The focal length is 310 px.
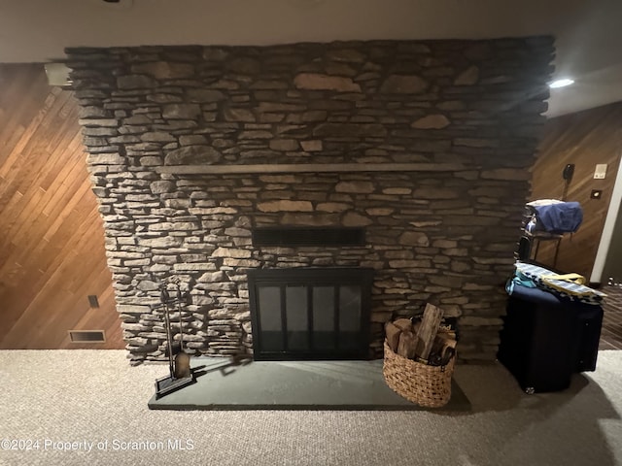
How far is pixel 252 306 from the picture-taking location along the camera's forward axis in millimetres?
2408

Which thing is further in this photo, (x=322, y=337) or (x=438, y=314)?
(x=322, y=337)

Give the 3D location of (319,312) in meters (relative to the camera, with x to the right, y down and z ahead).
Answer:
(0.07, 0.63, 2.44)

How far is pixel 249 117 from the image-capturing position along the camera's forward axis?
6.97ft

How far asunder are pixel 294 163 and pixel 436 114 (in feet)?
3.37

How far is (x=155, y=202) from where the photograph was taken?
2.28 m

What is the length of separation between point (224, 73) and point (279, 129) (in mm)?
515

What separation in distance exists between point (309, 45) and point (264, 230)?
1.29 m

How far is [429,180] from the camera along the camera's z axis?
220cm

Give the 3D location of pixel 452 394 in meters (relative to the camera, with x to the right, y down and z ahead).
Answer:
(0.98, 1.12, 2.13)

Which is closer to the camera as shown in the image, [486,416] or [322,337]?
[486,416]

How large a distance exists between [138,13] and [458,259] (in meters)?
2.53

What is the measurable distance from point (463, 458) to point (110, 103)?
313 cm

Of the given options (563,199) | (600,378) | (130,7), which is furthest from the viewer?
(563,199)

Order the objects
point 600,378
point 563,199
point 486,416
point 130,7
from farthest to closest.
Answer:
point 563,199
point 600,378
point 486,416
point 130,7

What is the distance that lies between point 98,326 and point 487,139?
344 cm

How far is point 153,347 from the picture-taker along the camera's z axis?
2.51m

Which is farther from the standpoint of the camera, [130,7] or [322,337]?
[322,337]

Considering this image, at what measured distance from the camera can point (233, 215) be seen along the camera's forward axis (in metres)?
2.29

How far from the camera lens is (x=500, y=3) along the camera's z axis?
5.15 feet

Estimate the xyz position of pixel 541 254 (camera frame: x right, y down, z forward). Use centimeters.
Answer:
(325, 31, 434)

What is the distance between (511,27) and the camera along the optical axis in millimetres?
1828

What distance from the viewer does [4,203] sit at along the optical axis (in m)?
2.48
